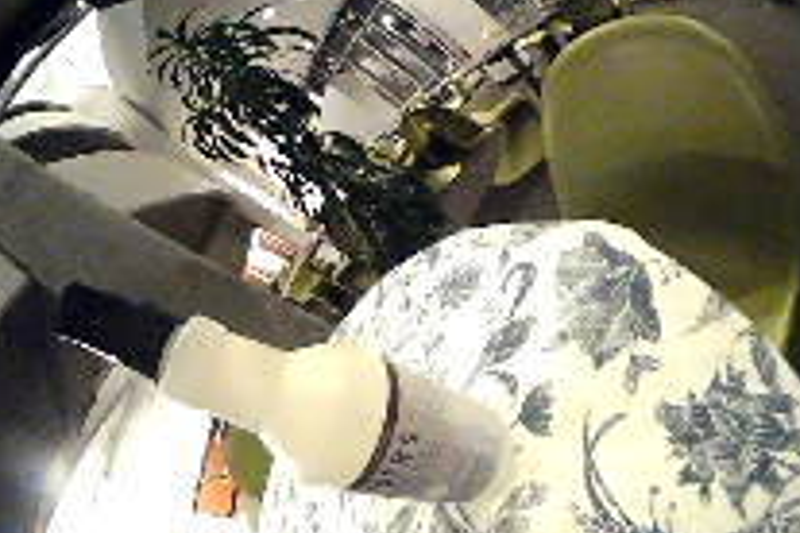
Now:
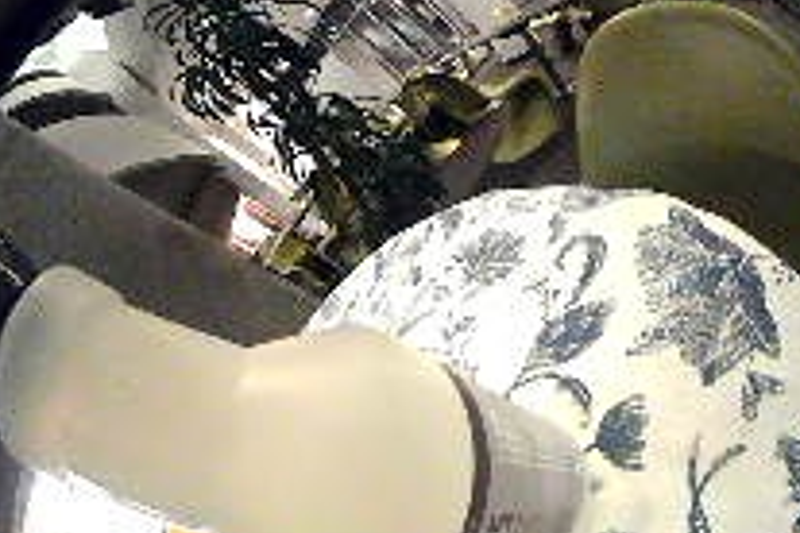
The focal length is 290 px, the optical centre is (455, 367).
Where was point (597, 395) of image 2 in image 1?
[521, 384]
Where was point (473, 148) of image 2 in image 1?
[472, 173]
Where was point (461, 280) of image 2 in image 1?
[438, 305]
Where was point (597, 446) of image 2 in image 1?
[519, 420]
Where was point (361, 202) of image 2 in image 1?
[369, 233]
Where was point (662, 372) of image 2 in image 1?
[566, 362]
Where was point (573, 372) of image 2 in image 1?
[507, 369]
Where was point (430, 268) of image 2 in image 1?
[417, 297]
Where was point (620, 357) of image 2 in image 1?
[538, 354]
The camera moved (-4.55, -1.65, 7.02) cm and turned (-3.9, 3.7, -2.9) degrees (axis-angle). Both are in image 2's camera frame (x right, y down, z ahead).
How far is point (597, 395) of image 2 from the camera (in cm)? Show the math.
Same point in image 1: (521, 384)
Lens distortion: too large to triangulate
Depth by eye: about 15.9 cm
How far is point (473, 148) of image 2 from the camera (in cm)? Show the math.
Same point in image 1: (472, 173)
Lens distortion: too large to triangulate
Depth by eye: about 201.4 cm
